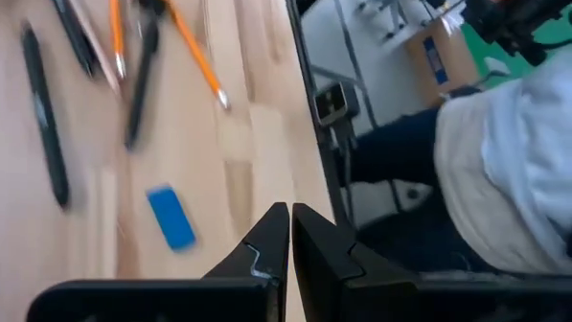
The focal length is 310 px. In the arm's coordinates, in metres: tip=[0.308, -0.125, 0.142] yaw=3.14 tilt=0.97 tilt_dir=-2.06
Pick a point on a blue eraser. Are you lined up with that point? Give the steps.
Blue eraser: pixel (171, 217)
Spot straight below the gripper: (157, 272)
Offset right in the picture ≈ 0.003 m
Offset up in the picture ≈ 0.042 m
Picture right, in the arm's axes = (cos(yaw), sin(yaw)) = (cos(3.14), sin(3.14)) = (-1.000, 0.002)
Picture up, in the arm's axes = (-sin(yaw), cos(yaw)) = (-0.002, -1.000)
Move = offset right · picture right + offset up · picture up = 0.003 · (-1.000, 0.002) + 0.042 · (-0.002, -1.000) = (-0.003, -0.042) m
Goal = tip + move = (0.308, -0.125) + (-0.003, -0.042) = (0.305, -0.167) m
Length of the move = √((-0.003)² + (-0.042)²) = 0.042 m
Lined up (within 0.02 m)? 0.042 ≥ 0.02, so no
